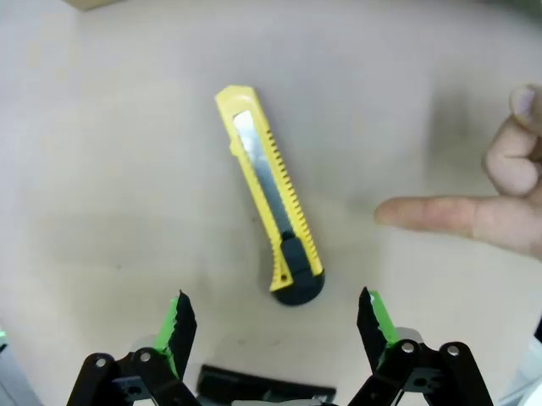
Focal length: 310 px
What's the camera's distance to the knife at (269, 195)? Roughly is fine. 0.18 meters.
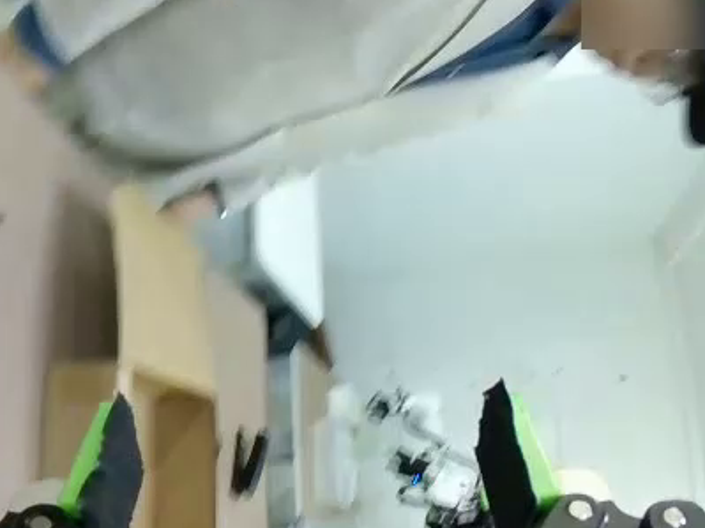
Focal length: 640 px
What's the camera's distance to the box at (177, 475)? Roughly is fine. 0.76 meters.
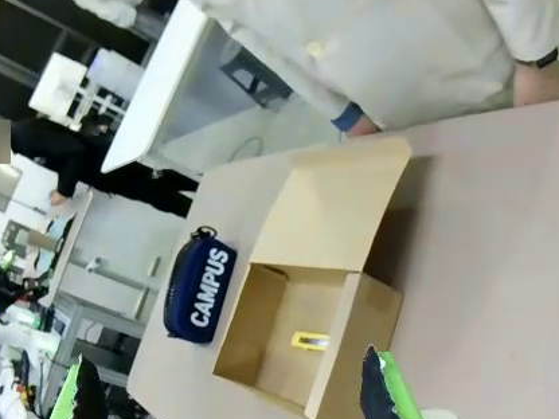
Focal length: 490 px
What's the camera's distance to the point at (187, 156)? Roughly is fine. 3.76 meters.
